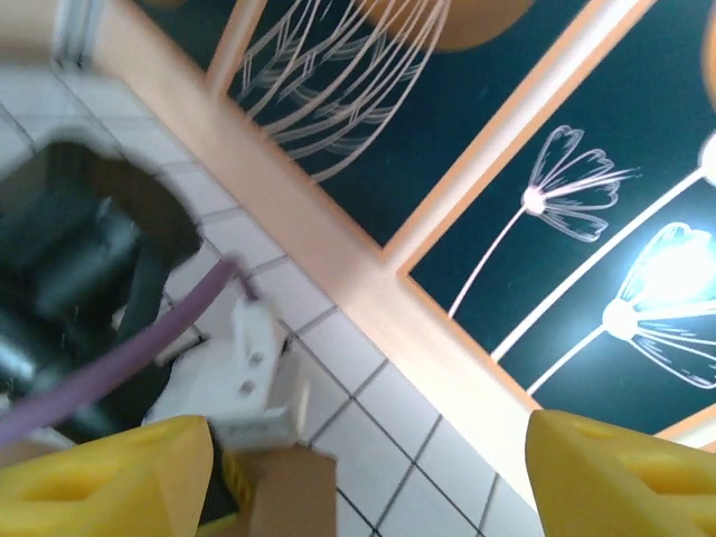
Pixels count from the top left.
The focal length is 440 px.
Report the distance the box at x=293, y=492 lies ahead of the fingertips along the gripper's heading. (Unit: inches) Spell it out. three inches
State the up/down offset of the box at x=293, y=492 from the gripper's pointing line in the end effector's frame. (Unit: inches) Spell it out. five inches down
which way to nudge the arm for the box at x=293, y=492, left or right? left
